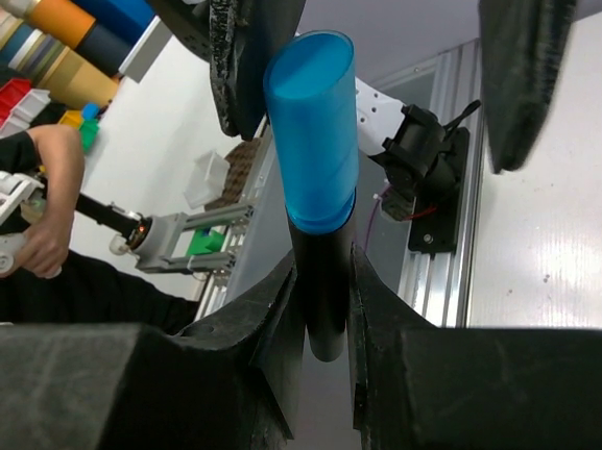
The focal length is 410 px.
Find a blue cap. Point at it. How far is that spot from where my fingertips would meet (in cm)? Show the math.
Where the fingertips would meet: at (327, 252), depth: about 14.9 cm
Blue cap: at (309, 78), depth: about 7.5 cm
Forward = object depth - fingertip depth = 7.5 - 14.9 = -7.4 cm
Right of the fingertips: about -0.1 cm
Down from the fingertips: about -4.1 cm
Distance = sqrt(forward^2 + right^2 + down^2) = sqrt((-7.4)^2 + (-0.1)^2 + (-4.1)^2) = 8.5 cm
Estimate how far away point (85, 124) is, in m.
2.01
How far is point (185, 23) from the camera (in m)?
0.39
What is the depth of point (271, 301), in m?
0.09
